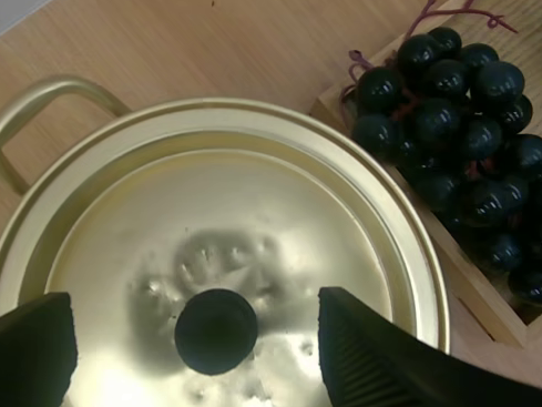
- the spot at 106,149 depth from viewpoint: 16.1 centimeters.
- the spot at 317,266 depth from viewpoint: 16.4 centimeters.
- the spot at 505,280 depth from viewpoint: 23.2 centimeters.
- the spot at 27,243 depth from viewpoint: 15.4 centimeters.
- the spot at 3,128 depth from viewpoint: 14.2 centimeters.
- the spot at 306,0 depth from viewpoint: 25.9 centimeters.
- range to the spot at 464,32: 25.3 centimeters.
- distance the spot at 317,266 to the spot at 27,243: 10.9 centimeters.
